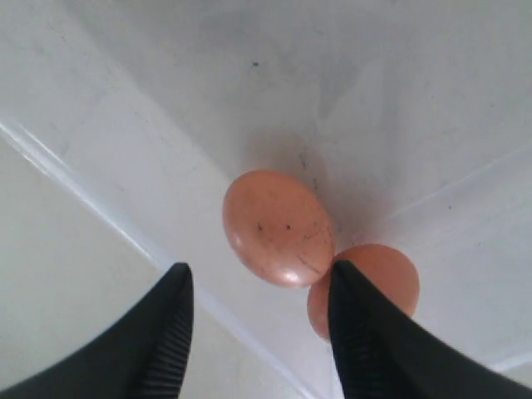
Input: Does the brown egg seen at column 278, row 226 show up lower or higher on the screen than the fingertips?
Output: higher
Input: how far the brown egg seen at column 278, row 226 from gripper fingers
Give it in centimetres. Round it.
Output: 4 cm
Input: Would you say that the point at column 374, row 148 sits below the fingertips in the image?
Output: no
